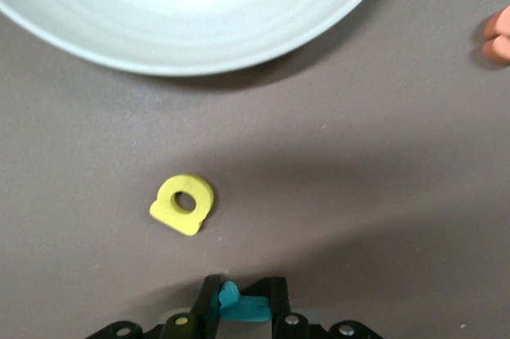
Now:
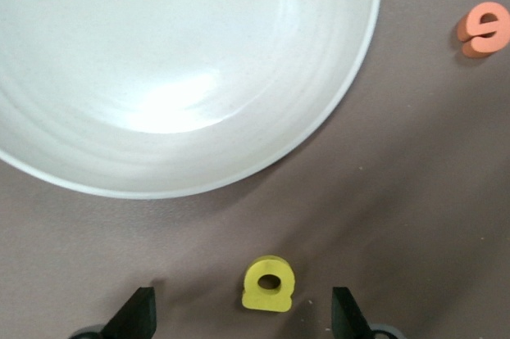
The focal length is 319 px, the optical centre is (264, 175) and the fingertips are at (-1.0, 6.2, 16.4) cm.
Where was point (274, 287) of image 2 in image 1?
[187, 207]
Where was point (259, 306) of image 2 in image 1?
[165, 219]
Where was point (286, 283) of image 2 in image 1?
[200, 208]
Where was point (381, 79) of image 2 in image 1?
[383, 43]
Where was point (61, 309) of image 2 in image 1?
out of view
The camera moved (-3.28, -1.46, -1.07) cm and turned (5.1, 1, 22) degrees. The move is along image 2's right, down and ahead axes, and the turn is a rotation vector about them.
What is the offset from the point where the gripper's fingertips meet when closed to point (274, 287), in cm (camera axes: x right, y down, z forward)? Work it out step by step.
Same point in image 1: (187, 207)
Lens distortion: small
Without the rotation = (187, 207) rotated by (-5.1, -1, -22) degrees = (203, 264)
Parallax in x = 203 - 274 = -71 px
Pixels from centre = 203 - 264 = -61 px
Depth = (focal length × move right - pixels from centre × move ahead) / parallax = (319 × (-3.28) - (-61) × (-1.07)) / (-71) = (-1046.32 - 65.27) / (-71) = -1111.59 / (-71) = 15.7 cm
Right of the camera = (x - centre x) × depth / focal length = (274 - 264) × 15.7 / 319 = 0.5 cm
Down from the camera = (y - centre y) × depth / focal length = (287 - 175) × 15.7 / 319 = 5.5 cm
From the fingertips = (right, down, depth) - fingertips = (0.5, 5.5, 15.7) - (-1.0, 6.2, 16.4) = (1.5, -0.7, -0.7) cm
Is that point where the fingertips would close? yes
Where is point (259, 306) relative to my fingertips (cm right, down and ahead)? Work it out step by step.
Same point in image 1: (165, 219)
Lens distortion: small
Without the rotation = (165, 219) rotated by (-5.1, -1, -22) degrees = (187, 284)
Parallax in x = 187 - 259 = -72 px
Pixels from centre = 187 - 264 = -77 px
Depth = (focal length × move right - pixels from centre × move ahead) / parallax = (319 × (-3.28) - (-77) × (-1.07)) / (-72) = (-1046.32 - 82.39) / (-72) = -1128.71 / (-72) = 15.7 cm
Right of the camera = (x - centre x) × depth / focal length = (259 - 264) × 15.7 / 319 = -0.2 cm
Down from the camera = (y - centre y) × depth / focal length = (306 - 175) × 15.7 / 319 = 6.4 cm
From the fingertips = (right, down, depth) - fingertips = (-0.2, 6.4, 15.7) - (-1.0, 6.2, 16.4) = (0.8, 0.2, -0.7) cm
Is that point where the fingertips would close? yes
